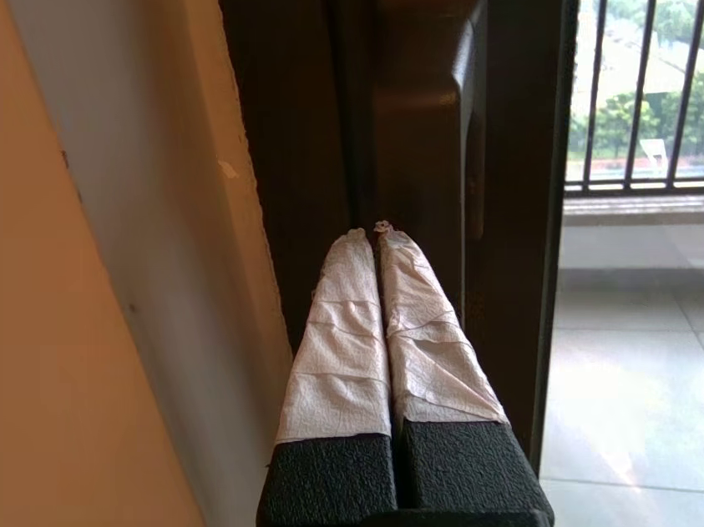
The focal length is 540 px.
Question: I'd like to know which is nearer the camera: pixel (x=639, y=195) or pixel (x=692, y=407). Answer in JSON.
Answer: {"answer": "pixel (x=692, y=407)"}

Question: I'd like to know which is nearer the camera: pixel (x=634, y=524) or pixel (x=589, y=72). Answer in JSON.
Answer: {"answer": "pixel (x=634, y=524)"}

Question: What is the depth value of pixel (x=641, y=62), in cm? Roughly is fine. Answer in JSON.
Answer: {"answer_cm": 169}

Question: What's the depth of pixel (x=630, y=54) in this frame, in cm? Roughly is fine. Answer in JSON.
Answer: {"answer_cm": 169}

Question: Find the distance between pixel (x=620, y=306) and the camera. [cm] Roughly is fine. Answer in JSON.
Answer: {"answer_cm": 183}

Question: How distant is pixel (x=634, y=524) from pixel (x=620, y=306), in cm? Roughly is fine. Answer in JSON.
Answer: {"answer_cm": 83}

